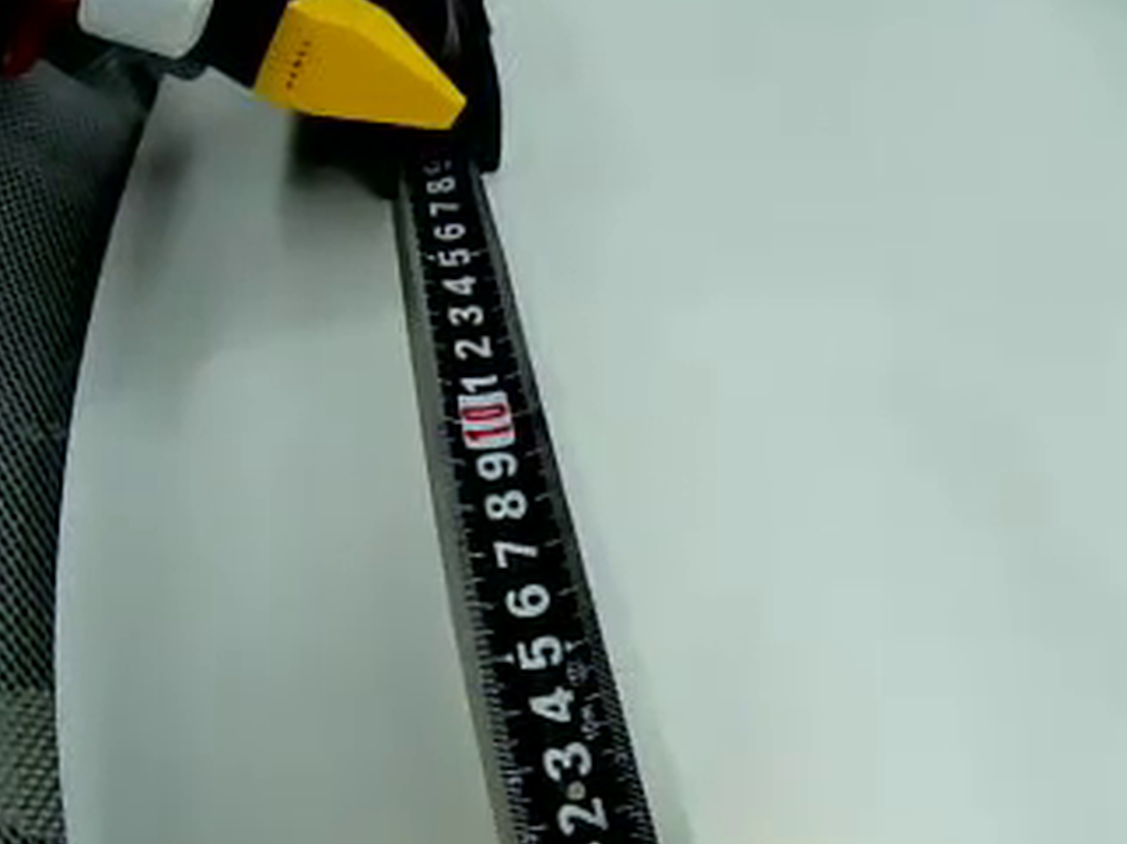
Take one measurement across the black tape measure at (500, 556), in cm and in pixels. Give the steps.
Actual span ≈ 2.3 cm
Opposite edges: (451, 570), (573, 538)
Span in the image = √((573 − 451)² + (570 − 538)²) = 126 px
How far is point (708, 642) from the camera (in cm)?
14.4
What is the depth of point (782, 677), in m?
0.141
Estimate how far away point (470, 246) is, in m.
0.165
